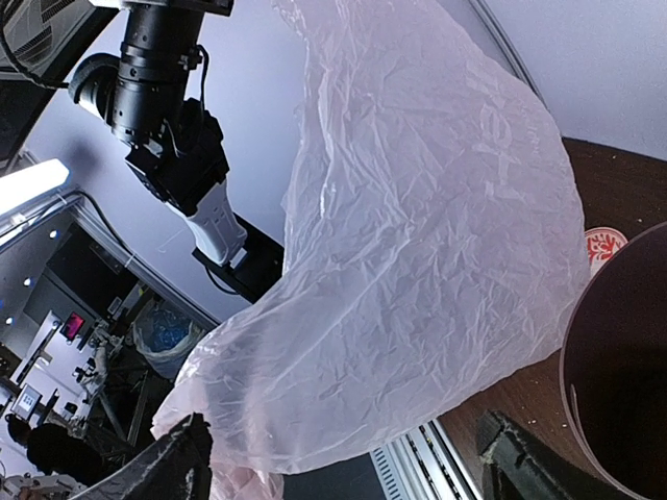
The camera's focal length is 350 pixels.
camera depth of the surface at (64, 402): 255.8 cm
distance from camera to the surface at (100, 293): 76.1 cm
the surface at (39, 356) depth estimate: 267.7 cm
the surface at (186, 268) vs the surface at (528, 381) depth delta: 29.1 cm
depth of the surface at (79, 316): 322.6 cm
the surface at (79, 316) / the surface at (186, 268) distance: 364.5 cm
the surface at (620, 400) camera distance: 32.4 cm
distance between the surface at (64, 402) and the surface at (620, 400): 406.8 cm
